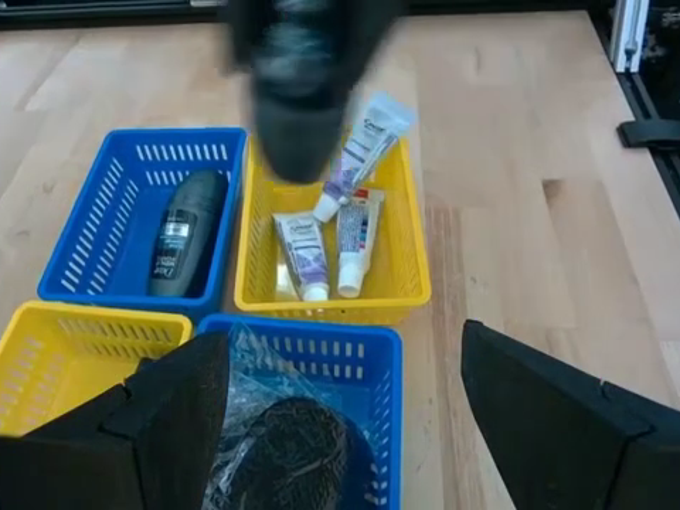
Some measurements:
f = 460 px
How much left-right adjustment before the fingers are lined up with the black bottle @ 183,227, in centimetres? left 9.3 centimetres
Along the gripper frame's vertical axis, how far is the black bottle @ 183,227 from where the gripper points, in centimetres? down 3.4 centimetres
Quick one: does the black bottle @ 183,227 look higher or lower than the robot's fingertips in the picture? higher
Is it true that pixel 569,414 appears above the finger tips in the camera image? no
